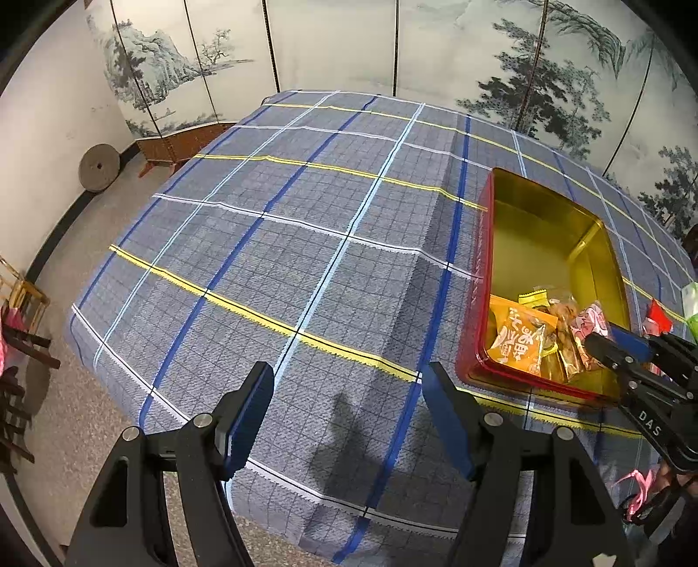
Is the spot at (481, 336) more distant from the camera than 8.6 centimetres?
1: No
2: Yes

2: Yes

Is the spot at (444, 89) more distant from the camera than 30 centimetres?
1: Yes
2: No

1: Yes

Is the spot at (341, 120) more distant from the camera than 20 centimetres?
1: No
2: Yes

2: Yes

Is the spot at (308, 426) more distant from the camera than 11 centimetres?
1: Yes
2: No

1: Yes

Is the spot at (303, 315) more distant from the camera than 53 centimetres?
1: No
2: Yes

1: No

